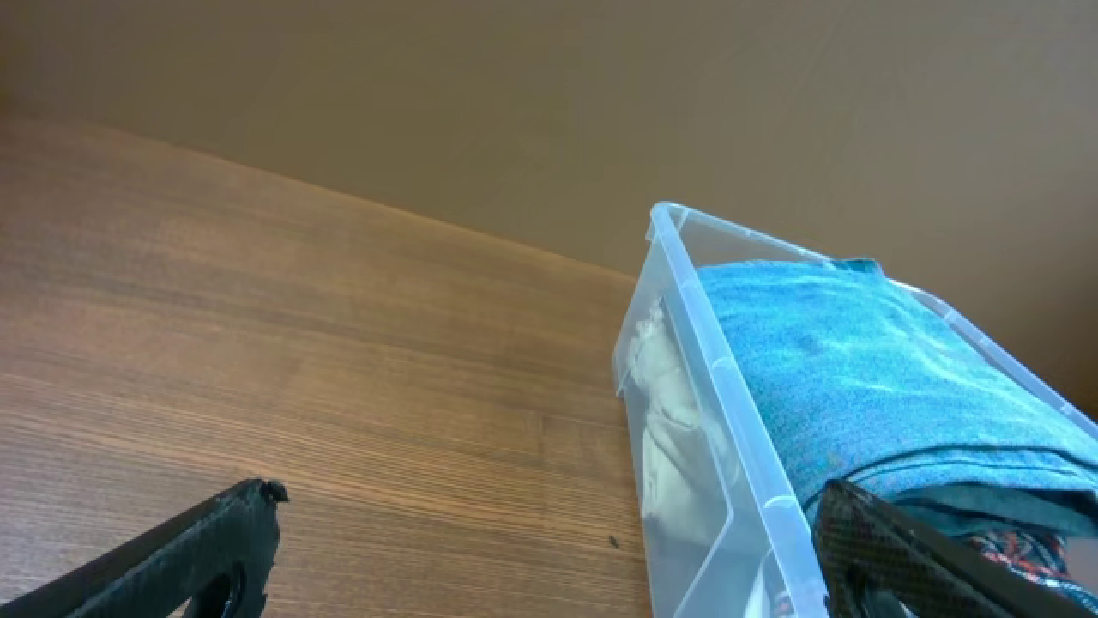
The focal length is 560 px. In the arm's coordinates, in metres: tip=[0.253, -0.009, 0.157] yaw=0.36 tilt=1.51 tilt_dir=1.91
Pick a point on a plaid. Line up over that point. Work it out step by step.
Plaid: at (1023, 550)
Spot straight below the gripper: below the image
Offset right in the image ≈ 0.245 m
Offset up in the image ≈ 0.094 m
Image right, in the arm's axes = (cos(yaw), sin(yaw)) = (cos(0.36), sin(0.36)) = (0.936, 0.352)
Image up, in the arm's axes = (-sin(yaw), cos(yaw)) = (-0.352, 0.936)
Move = offset right × image right + offset up × image up = 0.245 × (0.936, 0.352) + 0.094 × (-0.352, 0.936) = (0.196, 0.174) m
Target = tip + move = (0.253, -0.009) + (0.196, 0.174) = (0.449, 0.165) m
Distance to move = √(0.196² + 0.174²) = 0.262 m
Lined up to begin with (within 0.02 m)? 0.262 ≥ 0.02, so no
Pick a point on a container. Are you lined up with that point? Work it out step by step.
Container: at (729, 555)
Spot straight below the gripper: below the image
Offset right in the image ≈ 0.102 m
Offset up in the image ≈ 0.073 m
Image right, in the arm's axes = (cos(yaw), sin(yaw)) = (cos(0.36), sin(0.36)) = (0.936, 0.352)
Image up, in the arm's axes = (-sin(yaw), cos(yaw)) = (-0.352, 0.936)
Move = offset right × image right + offset up × image up = 0.102 × (0.936, 0.352) + 0.073 × (-0.352, 0.936) = (0.070, 0.104) m
Target = tip + move = (0.253, -0.009) + (0.070, 0.104) = (0.323, 0.095) m
Distance to move = √(0.070² + 0.104²) = 0.125 m
Lined up (within 0.02 m)? 0.125 ≥ 0.02, so no
